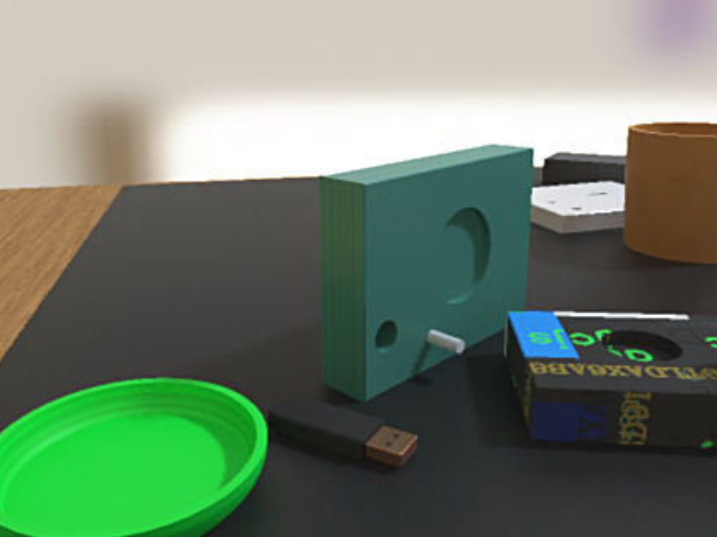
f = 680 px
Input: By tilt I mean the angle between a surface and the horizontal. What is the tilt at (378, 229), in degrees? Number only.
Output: 90
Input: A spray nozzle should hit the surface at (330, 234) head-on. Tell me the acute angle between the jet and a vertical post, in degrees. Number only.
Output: 90
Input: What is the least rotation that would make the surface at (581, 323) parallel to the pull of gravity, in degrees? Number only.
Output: 90
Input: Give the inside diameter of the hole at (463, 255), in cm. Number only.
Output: 3.9
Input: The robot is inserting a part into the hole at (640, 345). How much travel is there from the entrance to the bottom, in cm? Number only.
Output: 0.6
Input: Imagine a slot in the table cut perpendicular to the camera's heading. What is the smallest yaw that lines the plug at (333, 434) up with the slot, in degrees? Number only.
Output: 29
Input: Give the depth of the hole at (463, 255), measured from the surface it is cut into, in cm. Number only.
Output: 0.4
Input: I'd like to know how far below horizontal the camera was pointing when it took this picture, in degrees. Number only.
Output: 18
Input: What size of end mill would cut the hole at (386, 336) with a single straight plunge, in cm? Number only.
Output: 1.2
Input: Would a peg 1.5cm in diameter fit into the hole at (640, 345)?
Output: yep
